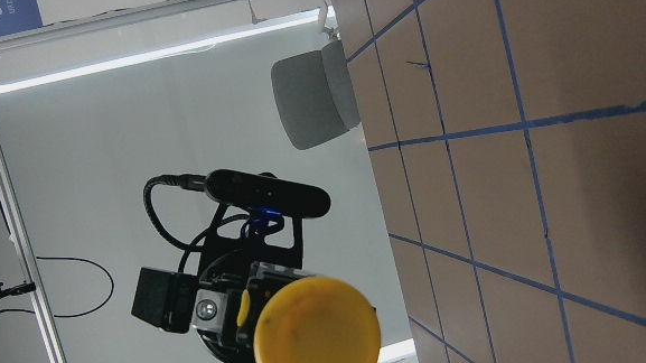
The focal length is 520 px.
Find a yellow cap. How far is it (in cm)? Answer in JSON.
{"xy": [316, 343], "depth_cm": 15.7}
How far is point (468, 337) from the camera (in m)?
1.08
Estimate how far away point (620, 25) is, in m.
0.51
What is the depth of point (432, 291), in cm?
121.7
